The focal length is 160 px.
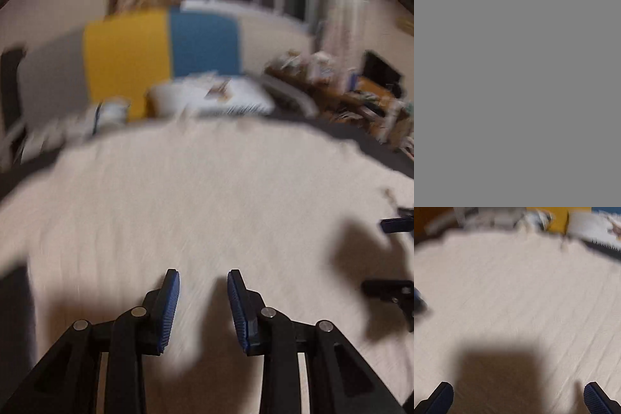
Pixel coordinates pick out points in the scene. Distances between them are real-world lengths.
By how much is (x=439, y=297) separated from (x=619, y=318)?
0.819ft

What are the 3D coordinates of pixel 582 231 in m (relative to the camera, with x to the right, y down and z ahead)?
(0.280, -0.363, 0.599)

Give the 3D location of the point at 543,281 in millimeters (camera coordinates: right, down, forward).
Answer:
(35, -41, 215)

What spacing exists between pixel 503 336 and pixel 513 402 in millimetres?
68

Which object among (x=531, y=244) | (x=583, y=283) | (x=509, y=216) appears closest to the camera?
(x=583, y=283)

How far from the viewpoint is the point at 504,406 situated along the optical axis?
117 millimetres

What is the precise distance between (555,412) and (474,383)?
0.260ft

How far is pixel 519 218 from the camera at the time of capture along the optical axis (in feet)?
2.285

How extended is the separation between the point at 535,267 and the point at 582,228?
54.7cm

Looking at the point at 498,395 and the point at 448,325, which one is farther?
the point at 448,325

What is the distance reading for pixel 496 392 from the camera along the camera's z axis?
0.126m

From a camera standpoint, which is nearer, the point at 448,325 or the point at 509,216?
the point at 448,325

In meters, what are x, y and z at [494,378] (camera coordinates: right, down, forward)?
(-0.021, 0.062, 0.135)

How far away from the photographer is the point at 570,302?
0.608 feet

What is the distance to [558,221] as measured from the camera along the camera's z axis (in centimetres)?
80.1

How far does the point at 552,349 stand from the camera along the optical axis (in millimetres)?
147

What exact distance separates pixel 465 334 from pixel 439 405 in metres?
0.099

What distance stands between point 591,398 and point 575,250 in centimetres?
25.6

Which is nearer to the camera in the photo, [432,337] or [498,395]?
[498,395]

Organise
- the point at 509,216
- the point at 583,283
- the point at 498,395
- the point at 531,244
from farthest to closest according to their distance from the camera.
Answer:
the point at 509,216
the point at 531,244
the point at 583,283
the point at 498,395

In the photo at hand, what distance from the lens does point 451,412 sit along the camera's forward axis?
11.5cm

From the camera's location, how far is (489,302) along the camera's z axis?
0.653ft

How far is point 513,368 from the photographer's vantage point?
140 millimetres
